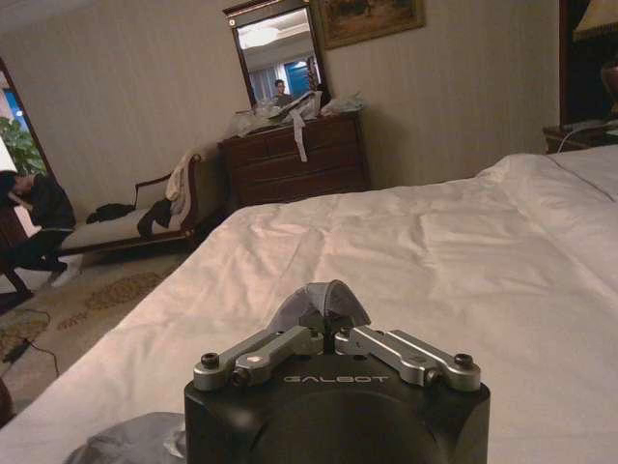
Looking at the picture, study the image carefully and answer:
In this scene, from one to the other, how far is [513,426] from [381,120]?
319.9 centimetres

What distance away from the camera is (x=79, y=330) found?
8.076 ft

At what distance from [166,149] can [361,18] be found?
2.196m

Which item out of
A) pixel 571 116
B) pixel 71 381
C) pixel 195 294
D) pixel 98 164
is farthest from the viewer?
pixel 98 164

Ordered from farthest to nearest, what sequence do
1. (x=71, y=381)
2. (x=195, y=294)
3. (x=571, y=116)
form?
(x=571, y=116), (x=195, y=294), (x=71, y=381)

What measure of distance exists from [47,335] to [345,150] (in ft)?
8.130

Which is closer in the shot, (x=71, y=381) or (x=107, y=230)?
(x=71, y=381)

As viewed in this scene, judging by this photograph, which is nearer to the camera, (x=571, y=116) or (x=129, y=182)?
(x=571, y=116)

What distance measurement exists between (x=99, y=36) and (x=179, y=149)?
4.042 ft

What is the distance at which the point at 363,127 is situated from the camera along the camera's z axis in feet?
11.146

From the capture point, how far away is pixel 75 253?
350.6cm

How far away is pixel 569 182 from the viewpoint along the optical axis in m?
1.015

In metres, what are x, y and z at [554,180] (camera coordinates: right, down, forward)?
(0.700, -0.153, 1.048)

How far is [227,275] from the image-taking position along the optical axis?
1.075 m

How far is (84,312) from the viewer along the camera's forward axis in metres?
2.709

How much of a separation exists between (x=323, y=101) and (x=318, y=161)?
0.623 meters

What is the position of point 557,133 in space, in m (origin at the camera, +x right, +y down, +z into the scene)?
(1.294, -0.517, 1.914)

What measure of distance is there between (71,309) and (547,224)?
3080 mm

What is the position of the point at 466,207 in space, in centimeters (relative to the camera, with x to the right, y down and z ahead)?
(51.2, -8.7, 118.8)

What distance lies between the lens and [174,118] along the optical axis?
3.673m

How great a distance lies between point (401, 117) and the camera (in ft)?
10.891

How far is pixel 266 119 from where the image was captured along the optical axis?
3087mm

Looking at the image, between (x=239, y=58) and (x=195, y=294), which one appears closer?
(x=195, y=294)
